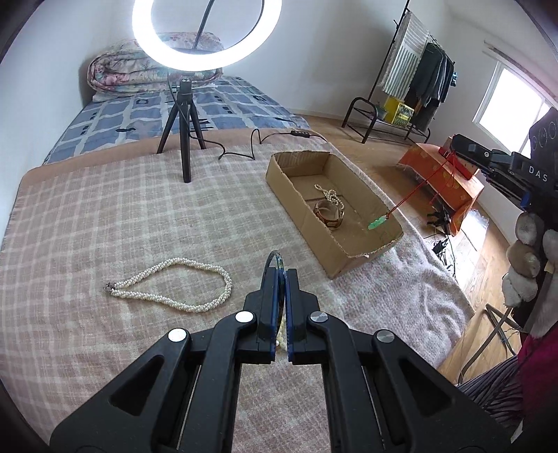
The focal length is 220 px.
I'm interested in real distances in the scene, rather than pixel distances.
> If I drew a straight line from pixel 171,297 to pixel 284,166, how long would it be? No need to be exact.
approx. 34 cm
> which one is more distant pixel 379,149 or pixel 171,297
pixel 379,149
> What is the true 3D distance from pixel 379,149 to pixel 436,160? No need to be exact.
approx. 63 cm
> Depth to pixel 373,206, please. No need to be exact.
approx. 42 cm
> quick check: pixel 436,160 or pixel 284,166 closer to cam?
pixel 284,166
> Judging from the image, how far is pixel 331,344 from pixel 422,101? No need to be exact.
approx. 256 cm
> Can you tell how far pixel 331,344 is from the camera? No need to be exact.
approx. 6 cm
